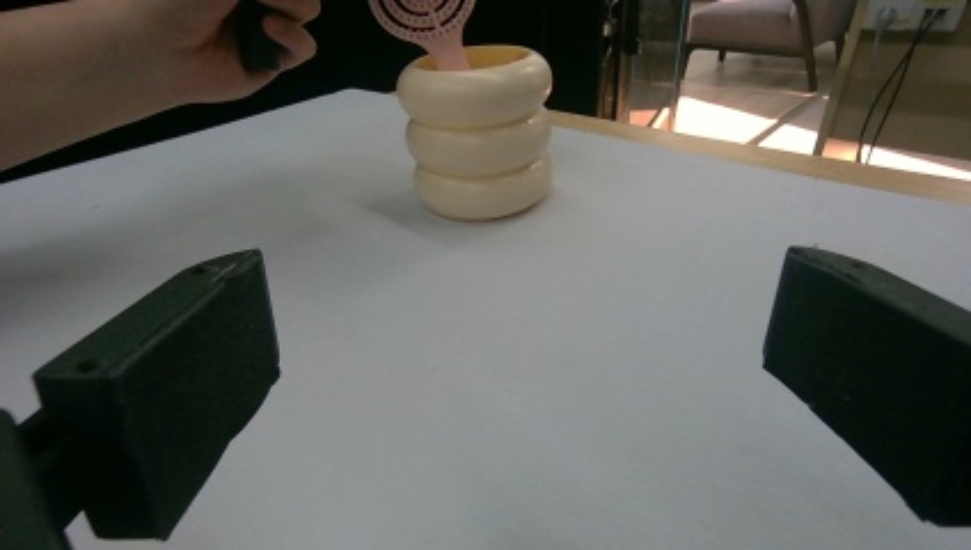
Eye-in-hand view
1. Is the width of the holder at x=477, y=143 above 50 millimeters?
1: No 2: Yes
2
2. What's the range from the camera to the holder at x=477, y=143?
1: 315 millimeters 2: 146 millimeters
1
